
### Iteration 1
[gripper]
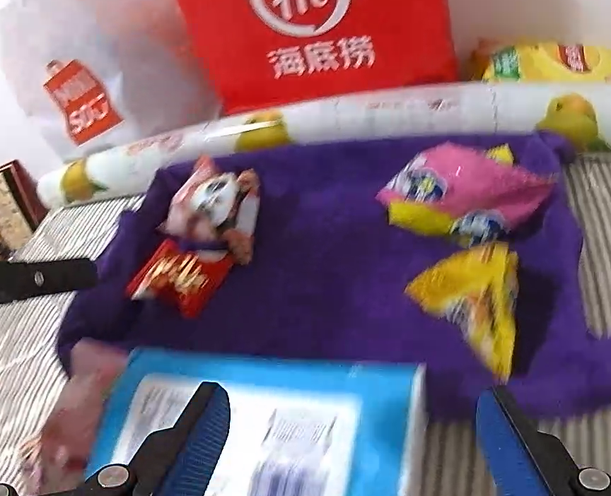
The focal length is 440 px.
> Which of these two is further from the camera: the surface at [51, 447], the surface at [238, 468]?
the surface at [51, 447]
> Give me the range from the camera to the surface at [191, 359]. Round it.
21 centimeters
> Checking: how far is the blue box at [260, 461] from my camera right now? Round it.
16 centimeters
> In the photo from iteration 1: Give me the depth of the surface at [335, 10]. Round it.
32 centimeters

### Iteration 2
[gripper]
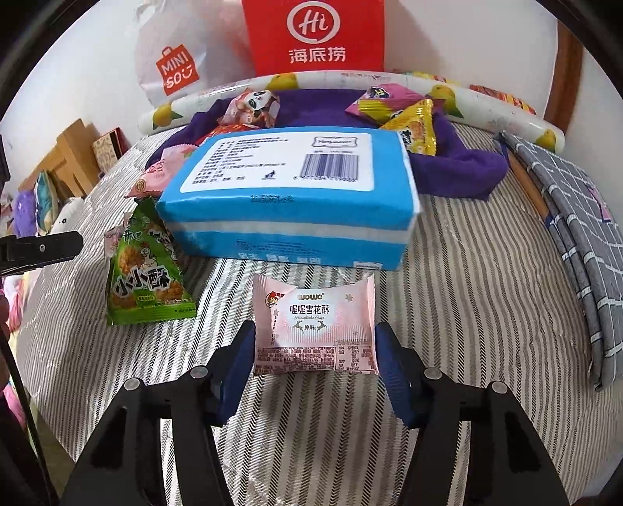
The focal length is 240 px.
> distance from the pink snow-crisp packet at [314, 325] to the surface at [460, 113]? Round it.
39 centimeters
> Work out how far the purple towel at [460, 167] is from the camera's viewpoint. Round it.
16 centimeters
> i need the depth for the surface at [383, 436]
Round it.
10 centimeters

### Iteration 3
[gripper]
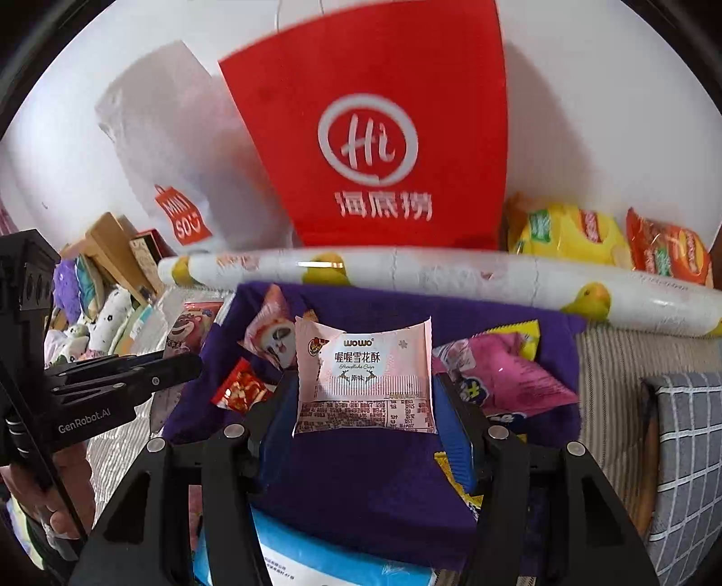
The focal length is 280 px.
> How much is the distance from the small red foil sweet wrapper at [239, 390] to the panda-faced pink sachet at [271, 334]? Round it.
6 centimeters
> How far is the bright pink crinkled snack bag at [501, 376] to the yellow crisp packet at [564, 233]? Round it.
19 centimeters
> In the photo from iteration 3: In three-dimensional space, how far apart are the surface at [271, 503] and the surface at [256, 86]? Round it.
33 centimeters
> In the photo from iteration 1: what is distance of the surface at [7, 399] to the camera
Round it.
31 centimeters
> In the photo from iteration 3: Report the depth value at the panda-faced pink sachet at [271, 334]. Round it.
23 centimeters
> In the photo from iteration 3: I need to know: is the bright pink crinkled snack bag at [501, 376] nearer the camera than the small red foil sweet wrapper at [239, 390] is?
yes
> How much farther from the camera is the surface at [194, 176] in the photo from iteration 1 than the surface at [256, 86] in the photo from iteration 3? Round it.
18 centimeters
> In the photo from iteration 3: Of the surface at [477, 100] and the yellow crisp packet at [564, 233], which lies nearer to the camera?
the surface at [477, 100]
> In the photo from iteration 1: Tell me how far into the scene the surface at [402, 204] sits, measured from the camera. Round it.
26 centimeters
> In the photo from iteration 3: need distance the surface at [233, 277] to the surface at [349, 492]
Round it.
26 centimeters
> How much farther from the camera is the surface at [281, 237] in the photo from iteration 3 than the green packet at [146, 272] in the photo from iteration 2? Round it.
22 centimeters
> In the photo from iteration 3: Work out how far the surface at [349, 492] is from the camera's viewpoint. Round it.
18 centimeters
